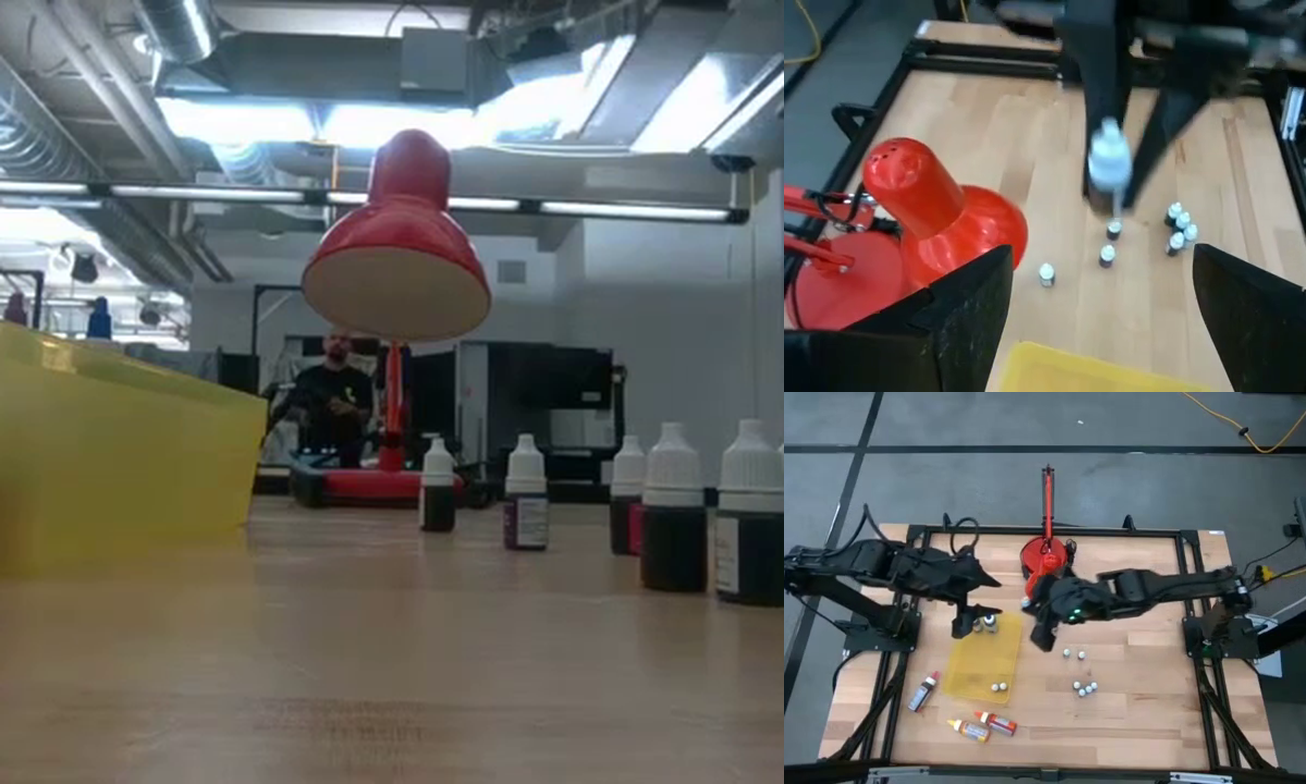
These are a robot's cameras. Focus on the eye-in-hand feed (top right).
### Is the red desk lamp at pixel x=930, y=207 further back in the scene than the point at x=892, y=50?
no

### Is the point at x=1026, y=68 further back in the scene than the point at x=1270, y=176?
yes

### Is the point at x=1087, y=18 further back in the scene than the point at x=968, y=248?
no

### Is the point at x=1043, y=328 further back in the scene than the point at x=922, y=298?
yes

### Estimate the distance that separates the red desk lamp at pixel x=930, y=207 and the point at x=922, y=298. No need to be exact.
about 21 cm

